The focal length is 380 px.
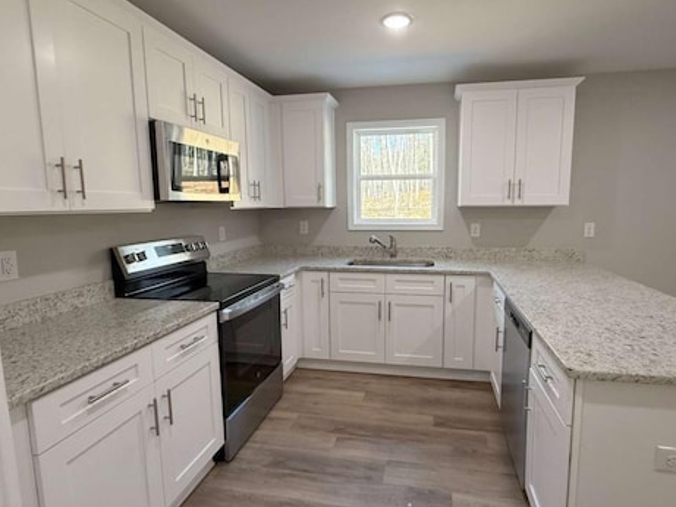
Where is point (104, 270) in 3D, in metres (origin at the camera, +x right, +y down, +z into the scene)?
(-1.21, 0.09, 2.10)

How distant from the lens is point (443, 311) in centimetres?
287

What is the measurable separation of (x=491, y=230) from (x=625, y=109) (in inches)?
55.6

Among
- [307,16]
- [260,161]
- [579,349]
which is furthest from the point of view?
[260,161]

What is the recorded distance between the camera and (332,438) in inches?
89.7

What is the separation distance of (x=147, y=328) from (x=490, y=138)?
2.66 m

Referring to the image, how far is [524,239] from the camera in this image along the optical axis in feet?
10.4

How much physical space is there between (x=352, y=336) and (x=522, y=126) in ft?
7.02

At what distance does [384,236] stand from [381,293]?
0.72 meters

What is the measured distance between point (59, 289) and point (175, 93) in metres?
1.14

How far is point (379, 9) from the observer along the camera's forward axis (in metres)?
2.04

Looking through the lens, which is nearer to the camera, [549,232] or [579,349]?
[579,349]

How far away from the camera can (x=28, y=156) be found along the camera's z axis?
1416mm

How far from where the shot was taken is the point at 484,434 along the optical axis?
87.9 inches

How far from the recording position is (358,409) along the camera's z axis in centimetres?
259

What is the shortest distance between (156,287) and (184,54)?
133 centimetres

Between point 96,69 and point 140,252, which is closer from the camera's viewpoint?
point 96,69

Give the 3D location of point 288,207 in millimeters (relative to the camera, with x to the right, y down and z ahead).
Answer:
(-436, -426, 3515)

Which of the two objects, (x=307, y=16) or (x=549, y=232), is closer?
(x=307, y=16)

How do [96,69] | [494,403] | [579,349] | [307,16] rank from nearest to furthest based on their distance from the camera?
[579,349] < [96,69] < [307,16] < [494,403]

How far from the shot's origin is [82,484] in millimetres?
1300

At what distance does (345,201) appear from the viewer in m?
3.56

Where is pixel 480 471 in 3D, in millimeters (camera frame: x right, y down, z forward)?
(760, 1149, 1936)
